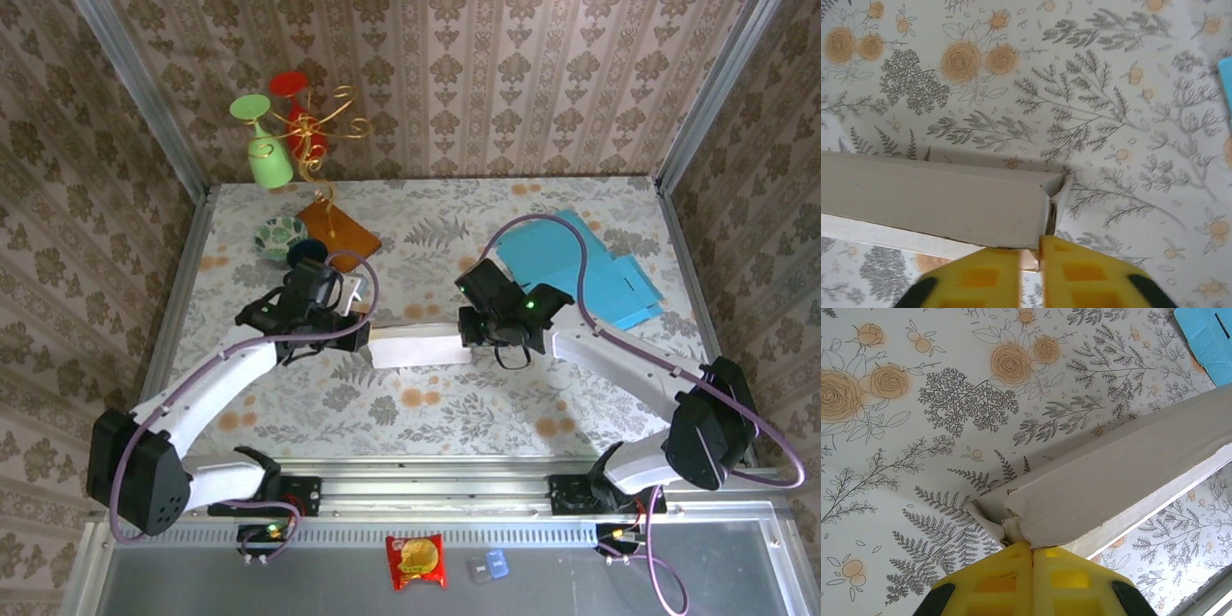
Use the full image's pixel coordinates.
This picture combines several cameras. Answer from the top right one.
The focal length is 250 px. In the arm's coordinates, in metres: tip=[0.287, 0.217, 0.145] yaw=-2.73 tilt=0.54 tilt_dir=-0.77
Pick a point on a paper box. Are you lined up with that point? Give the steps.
Paper box: pixel (930, 192)
Going straight down, the gripper lands at: (1031, 249)
Gap right in the picture ≈ -0.045 m
Gap up in the picture ≈ 0.021 m
Picture right, in the arm's axes = (cos(yaw), sin(yaw)) = (cos(-2.73), sin(-2.73)) = (-0.916, -0.400)
Picture up, in the arm's axes = (-sin(yaw), cos(yaw)) = (0.400, -0.916)
Move = gap right × picture right + gap up × picture up = -0.045 × (-0.916, -0.400) + 0.021 × (0.400, -0.916) = (0.050, -0.001) m
Target = tip + move = (0.287, 0.217) + (0.050, -0.001) = (0.337, 0.216) m
Length of the move = √(0.050² + (-0.001)²) = 0.050 m
Lined up (within 0.02 m)? 0.050 ≥ 0.02, so no
